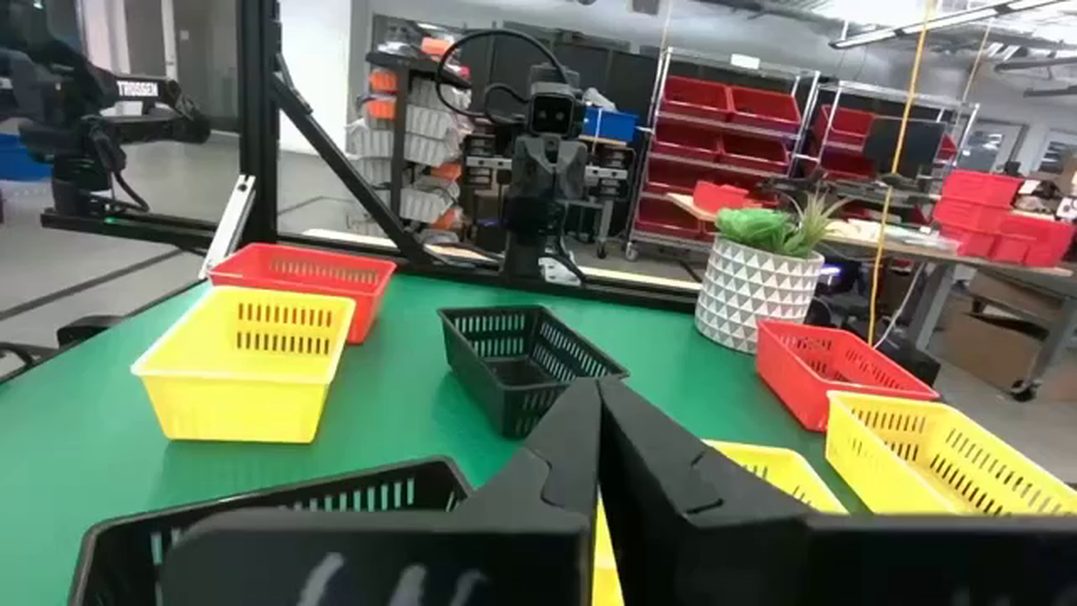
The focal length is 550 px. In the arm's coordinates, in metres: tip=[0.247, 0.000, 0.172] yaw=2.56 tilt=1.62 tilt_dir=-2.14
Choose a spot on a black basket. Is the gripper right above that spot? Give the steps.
Black basket: pixel (517, 354)
Where the gripper would land: below the image
Gap right in the image ≈ -0.010 m
Gap up in the image ≈ 0.392 m
Image right, in the arm's axes = (cos(yaw), sin(yaw)) = (cos(2.56), sin(2.56)) = (-0.836, 0.549)
Image up, in the arm's axes = (-sin(yaw), cos(yaw)) = (-0.549, -0.836)
Move = gap right × image right + gap up × image up = -0.010 × (-0.836, 0.549) + 0.392 × (-0.549, -0.836) = (-0.207, -0.333) m
Goal = tip + move = (0.247, 0.000) + (-0.207, -0.333) = (0.040, -0.333) m
Length of the move = √((-0.207)² + (-0.333)²) = 0.392 m
Lined up (within 0.02 m)? 0.392 ≥ 0.02, so no
